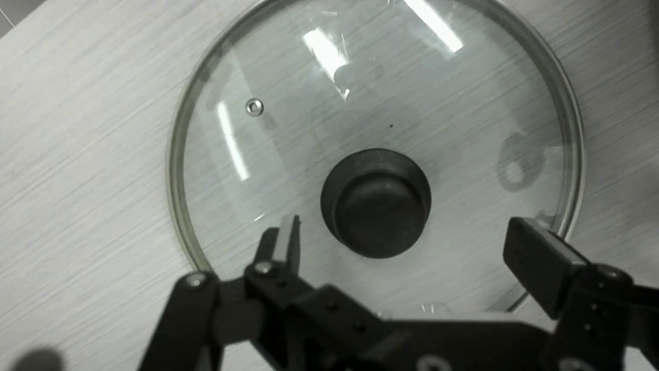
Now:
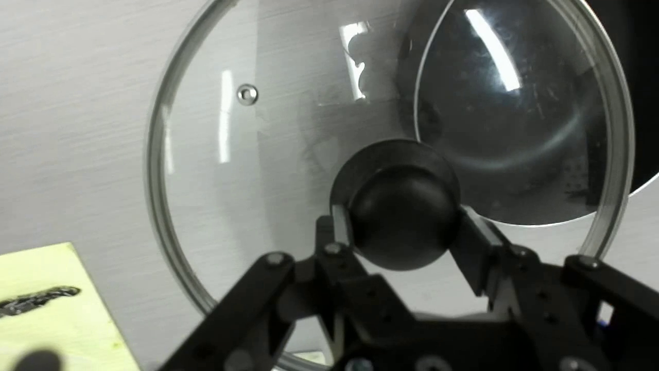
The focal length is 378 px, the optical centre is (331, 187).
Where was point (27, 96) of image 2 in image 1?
[94, 239]
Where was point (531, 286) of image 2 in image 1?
on the gripper
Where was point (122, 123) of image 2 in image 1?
[226, 237]
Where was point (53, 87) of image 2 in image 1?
[123, 215]
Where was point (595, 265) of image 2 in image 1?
on the gripper
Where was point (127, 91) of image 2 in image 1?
[222, 187]
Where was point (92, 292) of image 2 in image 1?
out of view
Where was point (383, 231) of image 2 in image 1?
moved
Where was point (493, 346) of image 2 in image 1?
on the gripper
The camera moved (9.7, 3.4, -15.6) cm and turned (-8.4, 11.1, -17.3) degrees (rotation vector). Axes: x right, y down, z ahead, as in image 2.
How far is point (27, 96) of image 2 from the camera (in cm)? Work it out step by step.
Match in image 1: (94, 239)
Lens distortion: small
Without the rotation = (94, 239) rotated by (8.4, -11.1, 17.3) degrees = (-21, 91)
Parallax in x = -21 - 27 = -48 px
Pixels from centre = -21 - 331 = -352 px
Depth = (focal length * move right - pixels from centre * move ahead) / parallax = (378 * 9.7 - (-352) * (-15.6)) / (-48) = (3666.6 - 5491.2) / (-48) = -1824.6 / (-48) = 38.0 cm
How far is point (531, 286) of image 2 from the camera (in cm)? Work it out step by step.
Match in image 1: it moves with the camera, so can't triangulate
Depth ~ 10.1 cm
